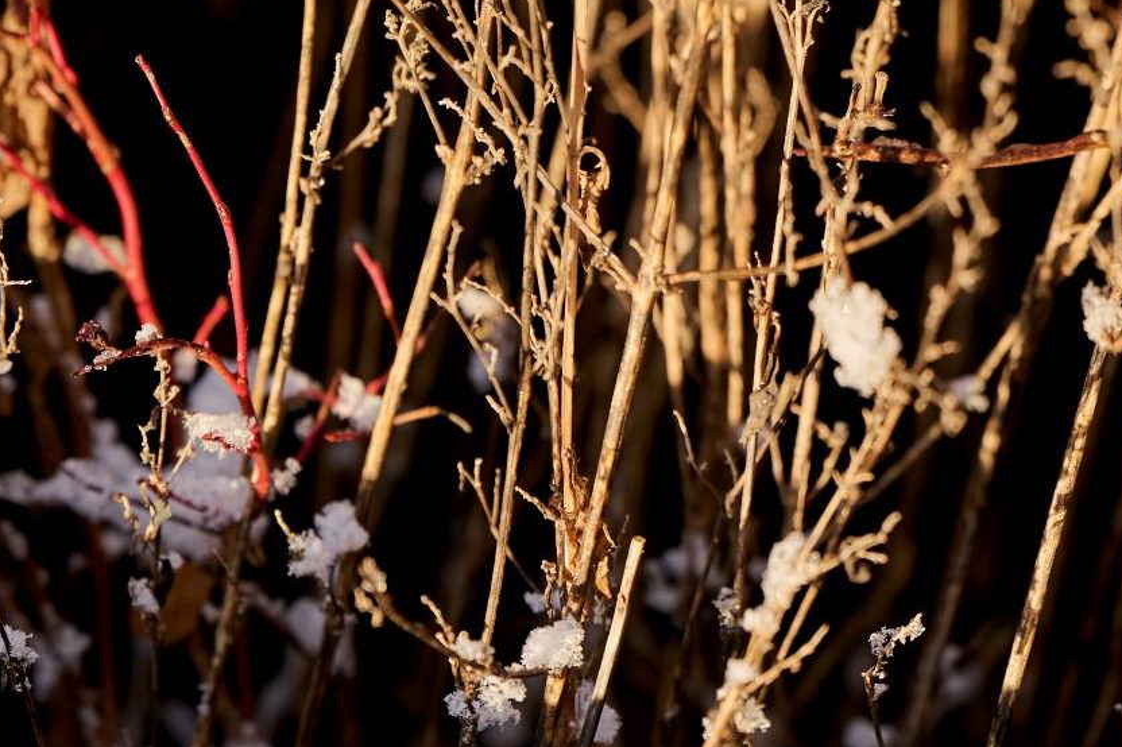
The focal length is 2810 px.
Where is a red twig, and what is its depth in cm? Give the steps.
Location: (232, 275)
Edge pixels: (143, 57), (264, 498)
Size in pixels = sqrt((264 - 143)^2 + (498 - 57)^2) = 457 px
True size: about 13.9 cm
Depth = focal length * true size / size in pixels = 2810 * 13.9 / 457 = 85.5 cm
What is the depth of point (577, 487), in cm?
83.7
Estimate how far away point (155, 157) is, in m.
1.281
